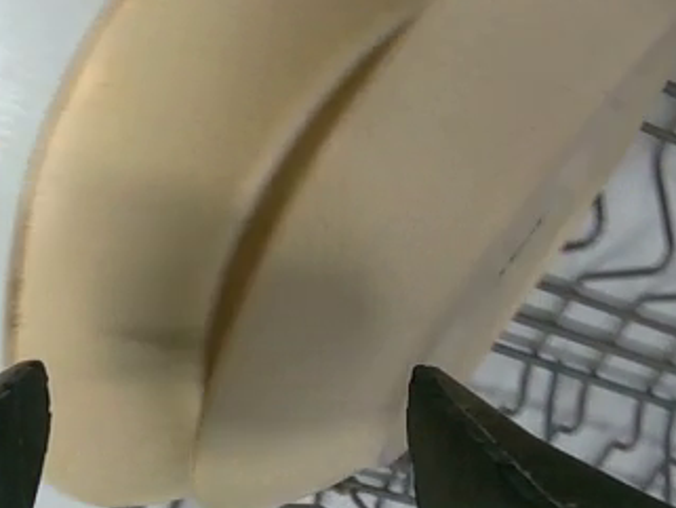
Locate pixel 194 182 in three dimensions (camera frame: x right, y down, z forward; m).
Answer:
(-0.027, -0.013, 0.155)

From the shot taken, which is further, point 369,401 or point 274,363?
point 369,401

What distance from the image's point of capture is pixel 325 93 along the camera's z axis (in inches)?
6.11

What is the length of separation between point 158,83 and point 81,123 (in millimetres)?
16

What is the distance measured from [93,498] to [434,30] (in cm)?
14.3

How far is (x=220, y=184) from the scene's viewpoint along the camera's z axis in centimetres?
15.6

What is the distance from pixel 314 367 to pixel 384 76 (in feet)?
0.23

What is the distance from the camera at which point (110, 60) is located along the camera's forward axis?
14.6cm

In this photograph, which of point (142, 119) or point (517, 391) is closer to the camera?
point (142, 119)

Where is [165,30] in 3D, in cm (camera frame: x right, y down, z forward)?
(-3.1, -4.0, 14.7)

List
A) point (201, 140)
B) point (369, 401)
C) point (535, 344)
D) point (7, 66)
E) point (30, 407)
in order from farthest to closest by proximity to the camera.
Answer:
point (535, 344)
point (7, 66)
point (369, 401)
point (201, 140)
point (30, 407)

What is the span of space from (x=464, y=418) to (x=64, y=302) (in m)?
0.09

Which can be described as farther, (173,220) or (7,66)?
(7,66)

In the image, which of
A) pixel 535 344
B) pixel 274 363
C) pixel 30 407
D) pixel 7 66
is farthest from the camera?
pixel 535 344

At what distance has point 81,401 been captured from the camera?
0.575 feet

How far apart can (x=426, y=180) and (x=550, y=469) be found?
8.3 centimetres

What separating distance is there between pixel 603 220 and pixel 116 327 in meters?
0.22

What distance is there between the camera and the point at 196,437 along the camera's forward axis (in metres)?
0.19

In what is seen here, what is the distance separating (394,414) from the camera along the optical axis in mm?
241

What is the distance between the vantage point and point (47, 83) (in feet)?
0.91

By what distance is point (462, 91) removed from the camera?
0.16m

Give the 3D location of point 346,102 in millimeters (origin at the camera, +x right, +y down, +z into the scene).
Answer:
(1, -28, 156)

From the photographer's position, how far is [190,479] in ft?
0.66
